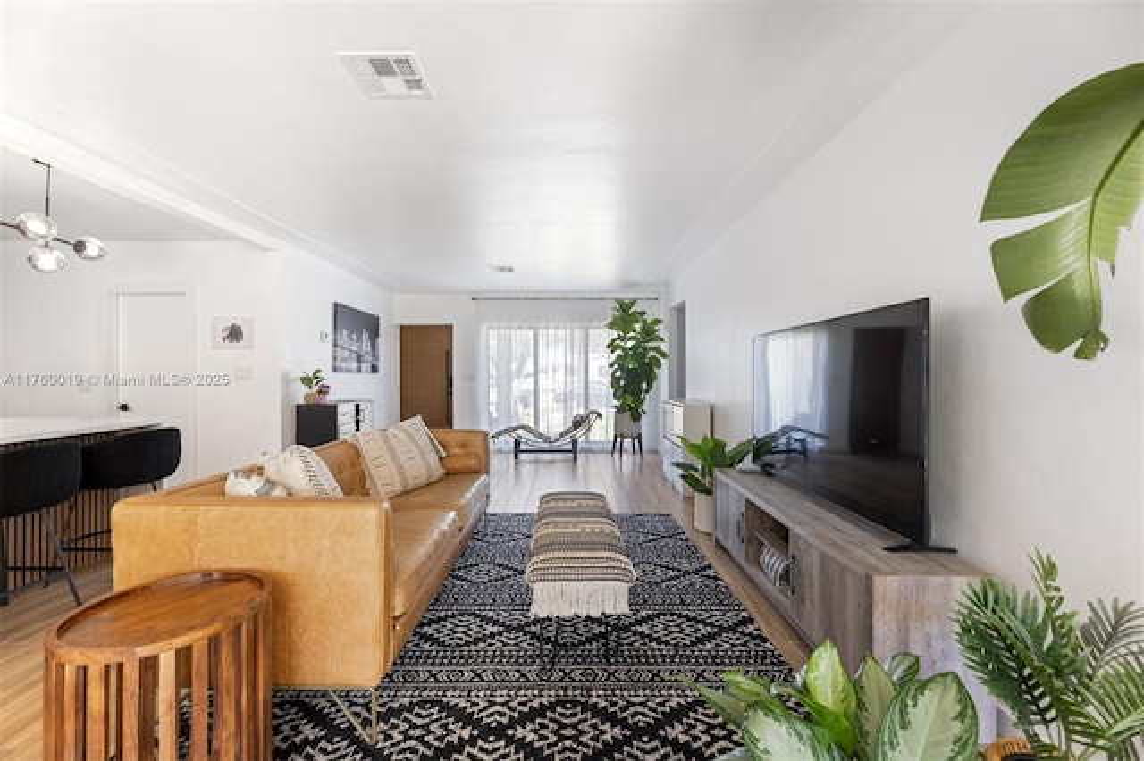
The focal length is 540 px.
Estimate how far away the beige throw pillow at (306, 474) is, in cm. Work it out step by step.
Endpoints: (261, 457), (343, 495)
True size ≈ 36.2 cm
Size in pixels = √((343 − 261)² + (495 − 457)²) = 90 px
Distance from the camera = focal length × true size ÷ size in pixels = 540 × 36.2 ÷ 90 = 217.2 cm
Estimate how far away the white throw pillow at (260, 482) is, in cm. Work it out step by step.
Endpoints: (224, 491), (288, 491)
True size ≈ 22.8 cm
Size in pixels = 288 − 224 = 64 px
Distance from the camera = focal length × true size ÷ size in pixels = 540 × 22.8 ÷ 64 = 192.4 cm
